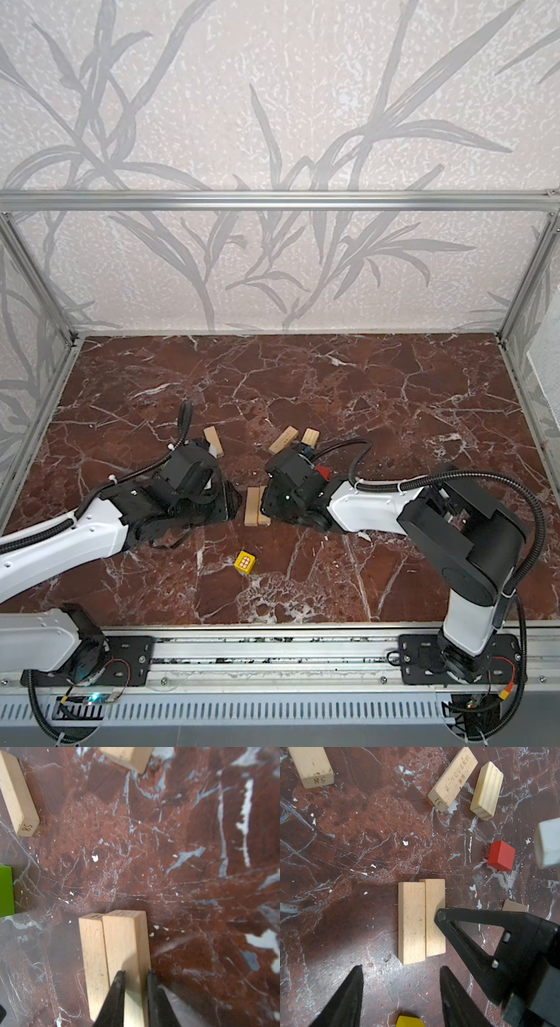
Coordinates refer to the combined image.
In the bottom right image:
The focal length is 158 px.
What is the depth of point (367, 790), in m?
0.153
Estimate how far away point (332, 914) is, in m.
0.140
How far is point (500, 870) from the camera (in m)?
0.225
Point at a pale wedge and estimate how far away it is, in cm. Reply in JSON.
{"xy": [486, 791], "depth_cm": 19.8}
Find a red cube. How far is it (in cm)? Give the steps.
Pixel: (501, 856)
Opposite edges: (489, 853), (514, 858)
Size in the image = sqrt((514 - 489)**2 + (858 - 853)**2) = 25 px
Real size ~ 3.4 cm
Depth = focal length * real size / size in the image = 158 * 3.4 / 25 = 21.5 cm
